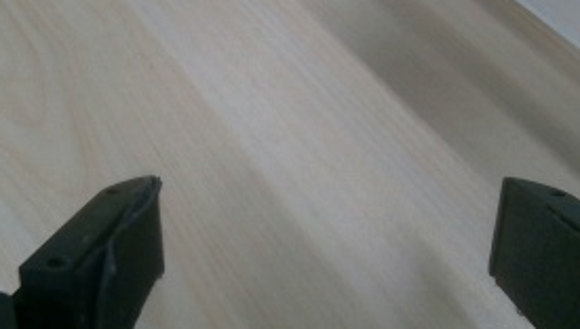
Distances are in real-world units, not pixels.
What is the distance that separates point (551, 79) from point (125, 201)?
13.2 centimetres

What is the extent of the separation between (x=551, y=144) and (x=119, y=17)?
0.480 ft

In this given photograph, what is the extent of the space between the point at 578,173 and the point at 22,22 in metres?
0.188

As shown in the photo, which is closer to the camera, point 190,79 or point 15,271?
point 15,271

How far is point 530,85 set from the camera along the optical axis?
0.471ft

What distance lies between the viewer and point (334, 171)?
0.134 metres

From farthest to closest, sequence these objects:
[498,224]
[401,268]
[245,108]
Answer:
[245,108]
[401,268]
[498,224]

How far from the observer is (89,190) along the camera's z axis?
13.5cm

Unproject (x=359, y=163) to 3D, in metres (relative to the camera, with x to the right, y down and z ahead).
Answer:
(0.020, 0.000, 0.135)

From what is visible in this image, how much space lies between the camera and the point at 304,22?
0.156m

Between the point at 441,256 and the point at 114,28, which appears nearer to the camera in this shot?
the point at 441,256

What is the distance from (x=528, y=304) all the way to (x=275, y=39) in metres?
0.109

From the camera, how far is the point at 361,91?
0.145 meters

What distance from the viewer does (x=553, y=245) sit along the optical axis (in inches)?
3.09

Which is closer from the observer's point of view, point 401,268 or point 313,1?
point 401,268

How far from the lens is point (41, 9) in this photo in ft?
0.535

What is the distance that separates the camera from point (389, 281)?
0.121 m

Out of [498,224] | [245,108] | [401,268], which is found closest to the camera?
[498,224]

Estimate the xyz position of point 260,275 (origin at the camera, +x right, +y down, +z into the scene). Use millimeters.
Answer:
(-8, 30, 123)

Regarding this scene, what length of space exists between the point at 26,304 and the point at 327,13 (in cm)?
12.8

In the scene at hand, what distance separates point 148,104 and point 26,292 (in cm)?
9.2

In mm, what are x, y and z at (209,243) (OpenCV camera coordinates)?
(-22, 22, 127)

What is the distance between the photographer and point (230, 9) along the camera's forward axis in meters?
0.160
